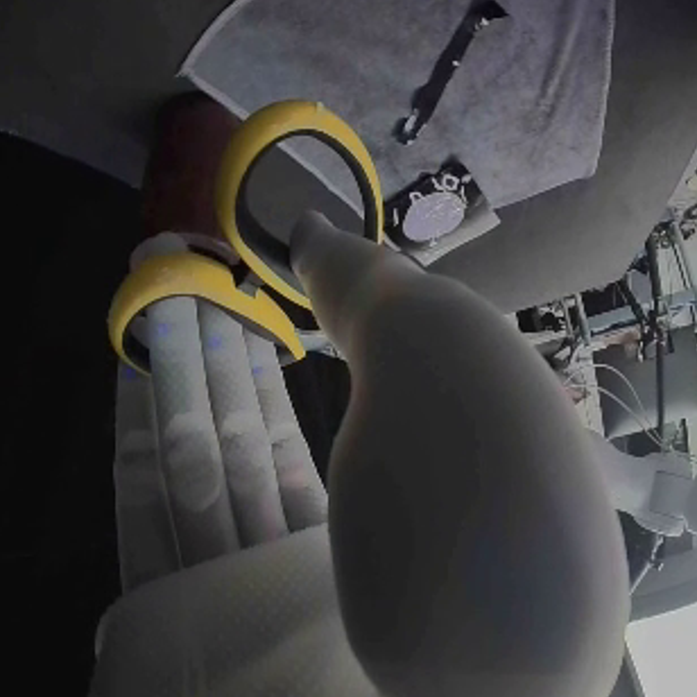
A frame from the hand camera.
* **front-most of the spot at (x=222, y=109), the spot at (x=274, y=222):** The spot at (x=222, y=109)
* **the spot at (x=544, y=166) distance to camera:** 0.292 metres
* **closest to lens, the spot at (x=428, y=96) or the spot at (x=535, y=139):** The spot at (x=428, y=96)
* **the spot at (x=118, y=112) camera range:** 0.176 metres
* **the spot at (x=336, y=102) camera range:** 0.224 metres
* **straight-line distance the spot at (x=336, y=102) to the spot at (x=222, y=109):** 0.090 metres
